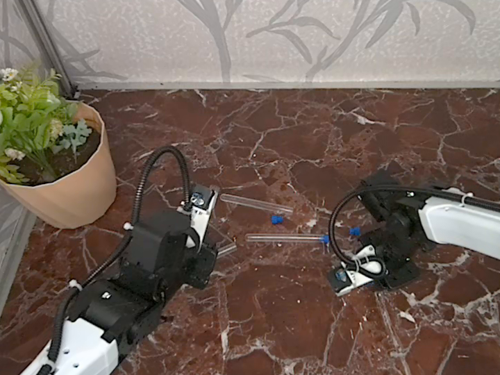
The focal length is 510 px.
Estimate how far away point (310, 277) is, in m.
0.93
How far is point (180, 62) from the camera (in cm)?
122.1
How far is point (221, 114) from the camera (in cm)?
118.7
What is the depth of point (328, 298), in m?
0.90
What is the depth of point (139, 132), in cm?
114.9
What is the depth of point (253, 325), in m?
0.87
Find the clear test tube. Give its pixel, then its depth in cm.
(264, 238), 97.2 cm
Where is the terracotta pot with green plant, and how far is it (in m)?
(52, 156), 0.953 m
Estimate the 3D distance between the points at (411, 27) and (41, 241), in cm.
88.9
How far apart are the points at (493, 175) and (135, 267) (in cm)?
77.2
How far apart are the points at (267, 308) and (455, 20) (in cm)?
73.1
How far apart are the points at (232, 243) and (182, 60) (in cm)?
47.5
